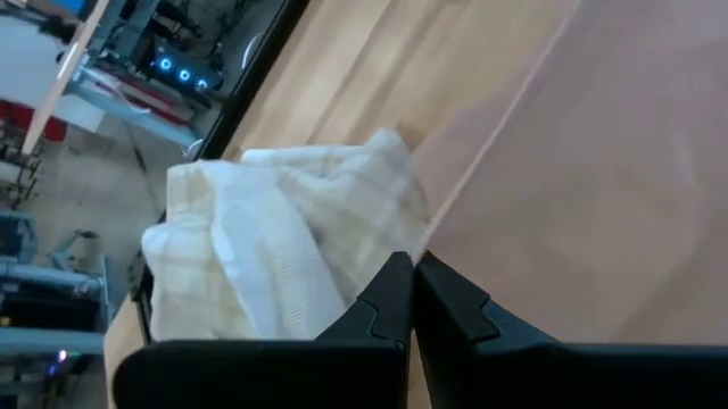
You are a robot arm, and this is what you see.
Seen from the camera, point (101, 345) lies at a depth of 238 cm.
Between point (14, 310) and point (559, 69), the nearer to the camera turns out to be point (559, 69).
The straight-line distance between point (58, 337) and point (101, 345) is 24 cm.
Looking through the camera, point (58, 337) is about 224 cm away.
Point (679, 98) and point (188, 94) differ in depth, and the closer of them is point (679, 98).
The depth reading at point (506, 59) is 21 cm.
